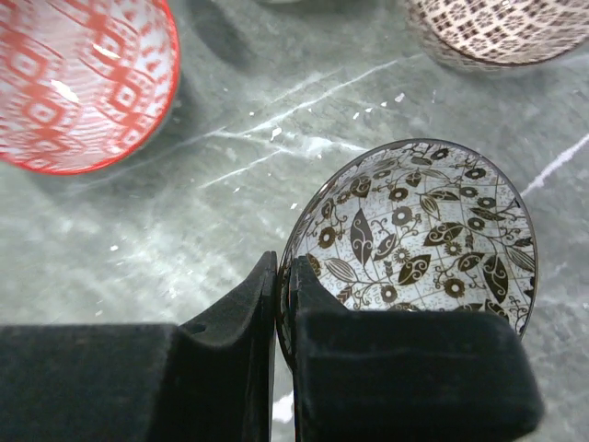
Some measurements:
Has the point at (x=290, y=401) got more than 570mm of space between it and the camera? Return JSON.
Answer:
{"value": false}
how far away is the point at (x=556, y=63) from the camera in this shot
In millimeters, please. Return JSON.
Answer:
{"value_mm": 233}
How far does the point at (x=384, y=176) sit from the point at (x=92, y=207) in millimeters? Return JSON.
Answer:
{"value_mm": 190}
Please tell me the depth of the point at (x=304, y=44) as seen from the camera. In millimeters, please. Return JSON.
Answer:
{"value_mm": 232}
